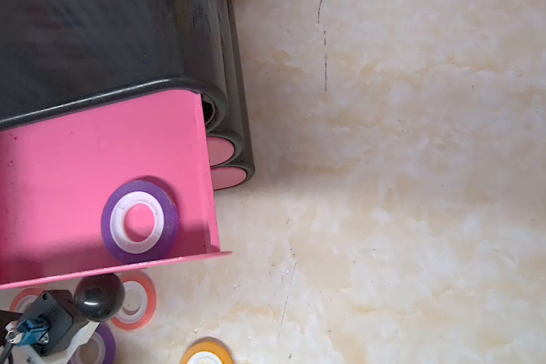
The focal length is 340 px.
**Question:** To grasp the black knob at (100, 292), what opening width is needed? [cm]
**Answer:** about 3.0 centimeters

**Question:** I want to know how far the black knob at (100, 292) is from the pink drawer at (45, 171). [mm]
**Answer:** about 105 millimeters

